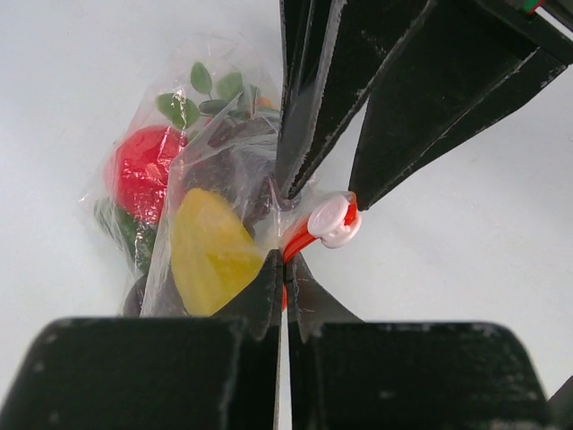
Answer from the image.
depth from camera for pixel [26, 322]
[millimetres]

Approximately 341 millimetres.

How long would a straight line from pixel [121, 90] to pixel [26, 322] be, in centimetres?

Approximately 24.9 centimetres.

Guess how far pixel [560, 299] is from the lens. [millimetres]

Approximately 260 millimetres.

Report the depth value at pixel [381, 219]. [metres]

Approximately 0.287 metres.

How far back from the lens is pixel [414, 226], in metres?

Approximately 0.282 metres.

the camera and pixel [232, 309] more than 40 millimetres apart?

Yes.

